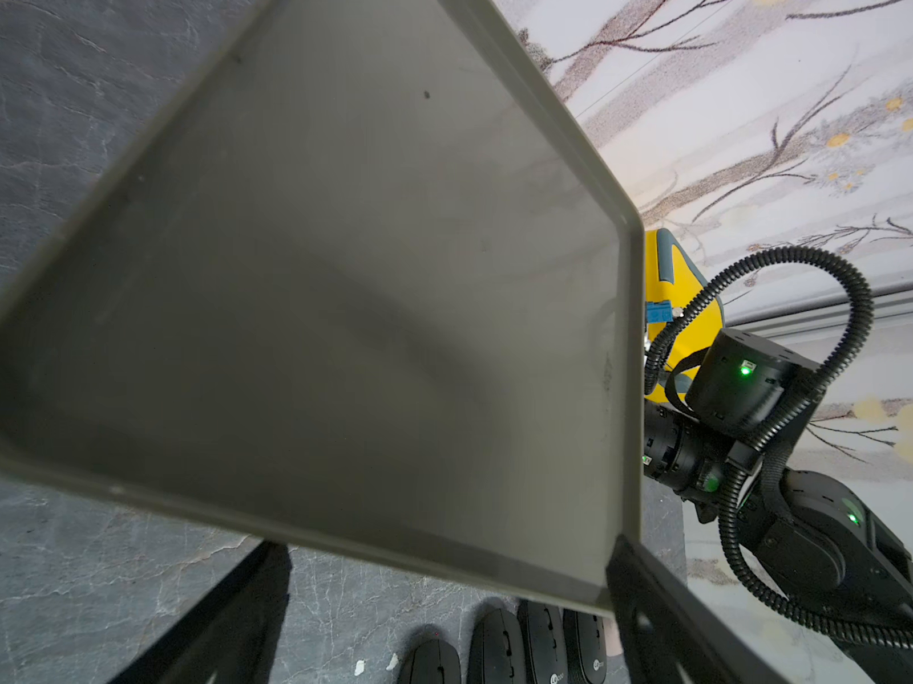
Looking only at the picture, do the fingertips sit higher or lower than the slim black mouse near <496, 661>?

higher

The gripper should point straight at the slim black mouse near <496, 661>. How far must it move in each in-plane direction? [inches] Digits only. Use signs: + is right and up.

(+1.8, -12.0)

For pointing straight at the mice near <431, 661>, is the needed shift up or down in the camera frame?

down

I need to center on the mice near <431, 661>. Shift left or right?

left

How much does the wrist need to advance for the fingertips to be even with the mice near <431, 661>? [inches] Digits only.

3.9

